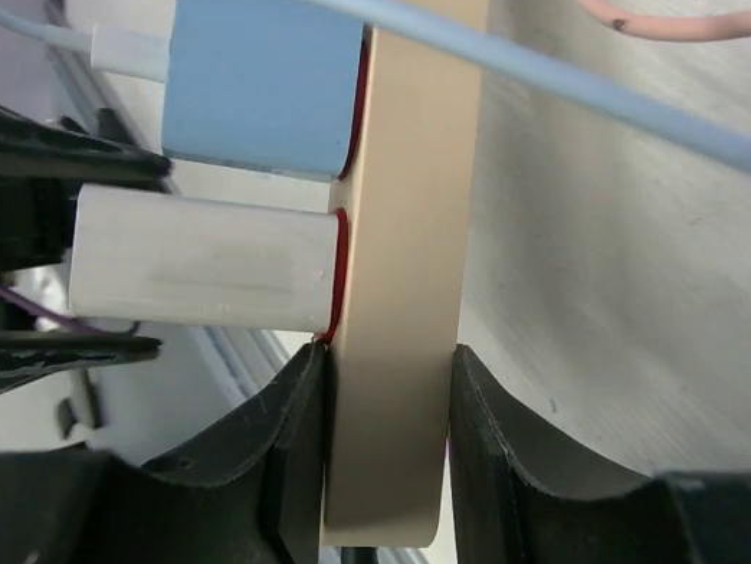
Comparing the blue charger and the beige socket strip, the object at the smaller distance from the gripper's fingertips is the beige socket strip.
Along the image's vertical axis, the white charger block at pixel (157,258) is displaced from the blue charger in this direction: down.
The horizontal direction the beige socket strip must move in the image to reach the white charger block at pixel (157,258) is left.
